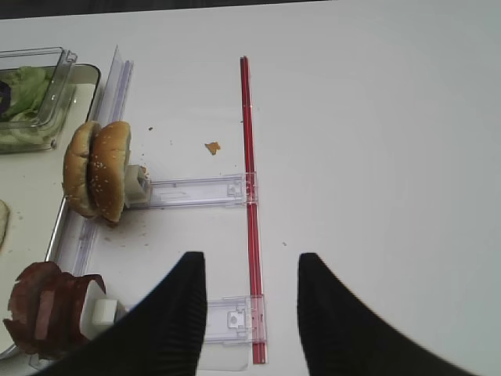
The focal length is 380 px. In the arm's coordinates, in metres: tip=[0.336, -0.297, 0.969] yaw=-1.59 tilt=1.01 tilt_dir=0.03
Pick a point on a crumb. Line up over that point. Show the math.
Crumb: pixel (213, 146)
Where the gripper would land: below the picture
Gap right in the picture ≈ -0.062 m
Gap up in the picture ≈ 0.247 m
Picture right, in the arm's axes = (cos(yaw), sin(yaw)) = (cos(-1.59), sin(-1.59)) = (-0.019, -1.000)
Picture up, in the arm's axes = (-sin(yaw), cos(yaw)) = (1.000, -0.019)
Move = gap right × picture right + gap up × picture up = -0.062 × (-0.019, -1.000) + 0.247 × (1.000, -0.019) = (0.248, 0.057) m
New position = tip + move = (0.336, -0.297) + (0.248, 0.057) = (0.584, -0.240) m
Distance to move = √(0.248² + 0.057²) = 0.254 m
Lined up before moving (within 0.02 m)? 0.254 ≥ 0.02, so no
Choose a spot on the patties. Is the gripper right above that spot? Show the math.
Patties: pixel (48, 309)
Where the gripper would land: below the picture
Gap right in the picture ≈ -0.156 m
Gap up in the picture ≈ 0.041 m
Picture right, in the arm's axes = (cos(yaw), sin(yaw)) = (cos(-1.59), sin(-1.59)) = (-0.019, -1.000)
Picture up, in the arm's axes = (-sin(yaw), cos(yaw)) = (1.000, -0.019)
Move = gap right × picture right + gap up × picture up = -0.156 × (-0.019, -1.000) + 0.041 × (1.000, -0.019) = (0.044, 0.155) m
New position = tip + move = (0.336, -0.297) + (0.044, 0.155) = (0.380, -0.142) m
Distance to move = √(0.044² + 0.155²) = 0.161 m
Lined up (within 0.02 m)? 0.161 ≥ 0.02, so no
